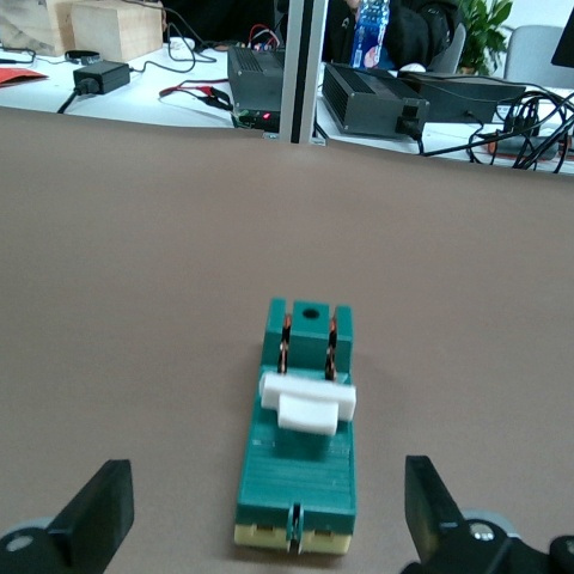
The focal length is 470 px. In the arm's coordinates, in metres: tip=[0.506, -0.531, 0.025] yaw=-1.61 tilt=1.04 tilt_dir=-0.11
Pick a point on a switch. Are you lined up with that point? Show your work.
Switch: pixel (299, 441)
Where the gripper would land if it went straight down: (270, 470)
Offset right in the image ~ 0.010 m
Offset up in the image ~ 0.013 m
Image right, in the arm's axes = (cos(yaw), sin(yaw)) = (cos(-1.61), sin(-1.61)) = (-0.039, -0.999)
Image up, in the arm's axes = (-sin(yaw), cos(yaw)) = (0.999, -0.039)
Move = offset right * image right + offset up * image up = 0.010 * (-0.039, -0.999) + 0.013 * (0.999, -0.039) = (0.013, -0.010) m
New position = tip + move = (0.506, -0.531) + (0.013, -0.010) = (0.519, -0.541) m
Length of the move = sqrt(0.013**2 + (-0.010)**2) = 0.016 m
Lined up (within 0.02 m)? 0.016 < 0.02, so yes
